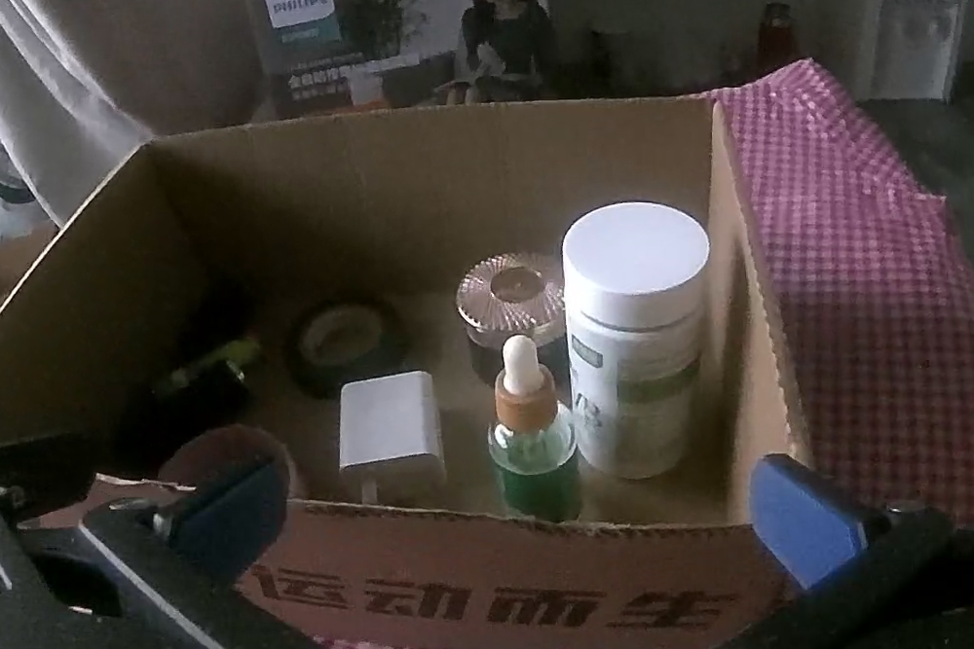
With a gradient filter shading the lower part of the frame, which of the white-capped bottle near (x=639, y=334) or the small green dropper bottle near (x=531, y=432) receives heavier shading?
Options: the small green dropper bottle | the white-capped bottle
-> the small green dropper bottle
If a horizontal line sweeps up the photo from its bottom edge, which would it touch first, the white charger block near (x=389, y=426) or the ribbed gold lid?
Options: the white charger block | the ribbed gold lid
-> the white charger block
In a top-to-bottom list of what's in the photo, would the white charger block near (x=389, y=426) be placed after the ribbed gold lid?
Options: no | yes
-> yes
